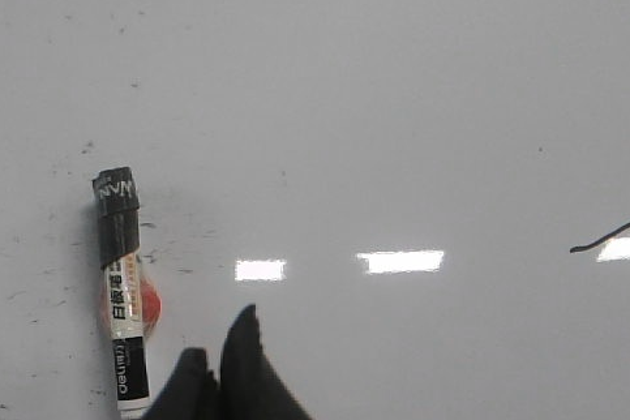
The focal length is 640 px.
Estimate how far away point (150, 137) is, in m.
0.338
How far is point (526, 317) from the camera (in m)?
0.330
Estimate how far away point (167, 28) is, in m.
0.346
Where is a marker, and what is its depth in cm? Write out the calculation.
Pixel: (115, 191)
Opposite edges: (105, 297), (141, 294)
Size in the image = sqrt((141 - 105)^2 + (297 - 294)^2) = 36 px
True size: about 1.7 cm
Depth = focal length * true size / size in the image = 640 * 1.7 / 36 = 30.2 cm
